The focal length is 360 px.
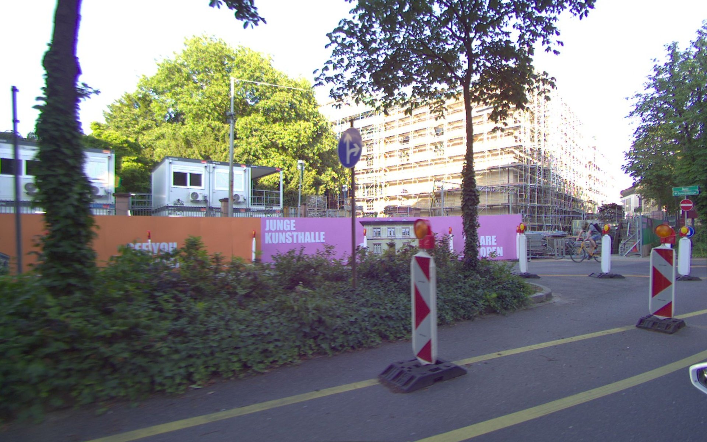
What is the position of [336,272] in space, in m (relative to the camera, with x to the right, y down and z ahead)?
(-0.35, 0.82, 6.34)

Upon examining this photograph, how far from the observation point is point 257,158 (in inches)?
1389

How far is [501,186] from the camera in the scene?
4023 cm

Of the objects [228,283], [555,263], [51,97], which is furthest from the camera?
[555,263]

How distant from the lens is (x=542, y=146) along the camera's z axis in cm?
3977

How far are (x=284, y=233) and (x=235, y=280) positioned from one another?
9551 mm

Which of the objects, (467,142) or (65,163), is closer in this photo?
(65,163)

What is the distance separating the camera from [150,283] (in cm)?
452

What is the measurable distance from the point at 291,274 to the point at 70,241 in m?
3.21

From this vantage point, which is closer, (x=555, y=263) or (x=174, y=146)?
(x=555, y=263)

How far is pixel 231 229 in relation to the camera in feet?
45.4

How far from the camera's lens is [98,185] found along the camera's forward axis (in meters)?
18.9

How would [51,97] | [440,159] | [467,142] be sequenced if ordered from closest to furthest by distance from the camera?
1. [51,97]
2. [467,142]
3. [440,159]

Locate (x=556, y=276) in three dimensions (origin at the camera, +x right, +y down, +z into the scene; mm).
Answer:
(5721, 1445, 10371)

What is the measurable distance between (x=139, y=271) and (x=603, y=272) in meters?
11.8

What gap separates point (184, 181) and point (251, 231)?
589 inches

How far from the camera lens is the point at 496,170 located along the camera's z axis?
4160 cm

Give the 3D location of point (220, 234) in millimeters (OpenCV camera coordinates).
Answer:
(-5109, 382, 13674)

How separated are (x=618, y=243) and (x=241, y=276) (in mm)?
21847

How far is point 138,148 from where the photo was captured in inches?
1181

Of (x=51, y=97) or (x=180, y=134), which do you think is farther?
(x=180, y=134)

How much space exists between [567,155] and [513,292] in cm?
5812

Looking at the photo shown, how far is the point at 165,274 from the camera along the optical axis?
4512 mm
